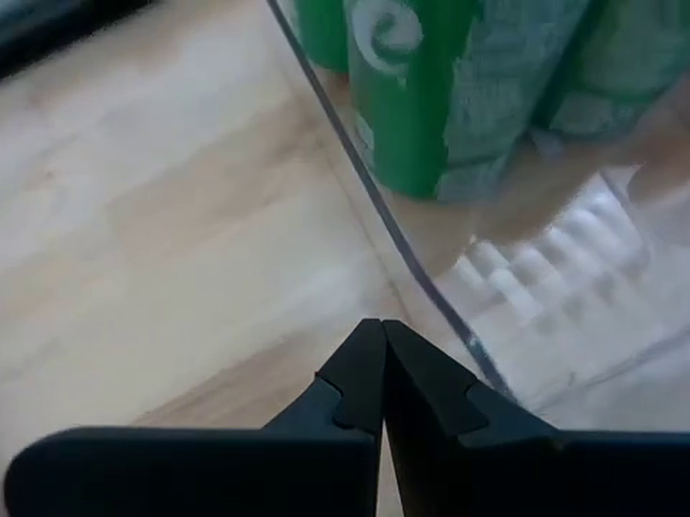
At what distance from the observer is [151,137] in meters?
0.221

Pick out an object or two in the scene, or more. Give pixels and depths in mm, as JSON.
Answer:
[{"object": "bin", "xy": [549, 331], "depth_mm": 180}, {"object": "green can", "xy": [427, 89], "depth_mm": 134}]

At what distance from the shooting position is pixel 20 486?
0.036 m

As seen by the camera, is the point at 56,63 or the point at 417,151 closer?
the point at 417,151

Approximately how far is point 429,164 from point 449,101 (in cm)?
3.5

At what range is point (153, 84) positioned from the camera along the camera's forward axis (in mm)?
231

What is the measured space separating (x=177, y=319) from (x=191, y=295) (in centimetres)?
1.2

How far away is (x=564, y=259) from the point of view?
0.189m

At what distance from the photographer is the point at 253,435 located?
0.119 feet

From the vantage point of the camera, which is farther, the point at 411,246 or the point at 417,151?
the point at 411,246

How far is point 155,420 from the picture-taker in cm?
18.0

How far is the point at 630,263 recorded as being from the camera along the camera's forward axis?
186 mm

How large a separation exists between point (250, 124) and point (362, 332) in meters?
0.154

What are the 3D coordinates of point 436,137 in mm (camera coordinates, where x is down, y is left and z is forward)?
(-40, -30, 153)

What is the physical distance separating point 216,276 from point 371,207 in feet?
0.238

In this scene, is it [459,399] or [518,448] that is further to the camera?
[459,399]

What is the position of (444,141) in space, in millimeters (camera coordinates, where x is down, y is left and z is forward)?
(-39, -33, 155)

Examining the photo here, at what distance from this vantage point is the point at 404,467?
8.3 centimetres
